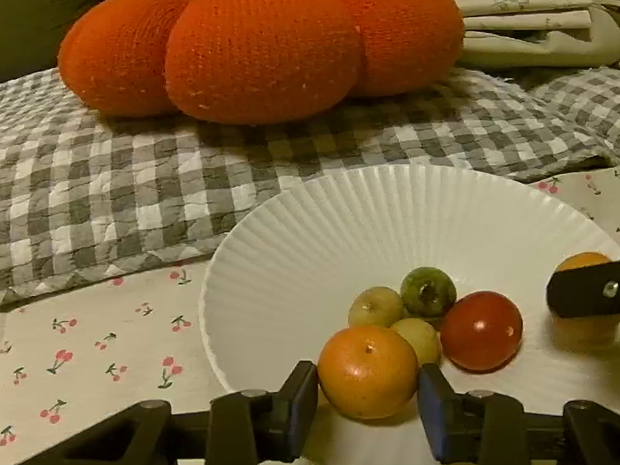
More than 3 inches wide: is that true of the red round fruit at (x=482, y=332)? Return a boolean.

false

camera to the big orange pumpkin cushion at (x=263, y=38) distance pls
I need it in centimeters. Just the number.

24.6

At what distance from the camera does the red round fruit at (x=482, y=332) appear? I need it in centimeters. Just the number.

19.2

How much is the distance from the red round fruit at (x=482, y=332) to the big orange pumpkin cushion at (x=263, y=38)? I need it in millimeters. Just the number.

203

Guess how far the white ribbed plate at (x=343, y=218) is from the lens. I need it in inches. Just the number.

10.4

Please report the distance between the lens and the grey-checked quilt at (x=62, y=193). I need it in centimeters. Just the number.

25.1

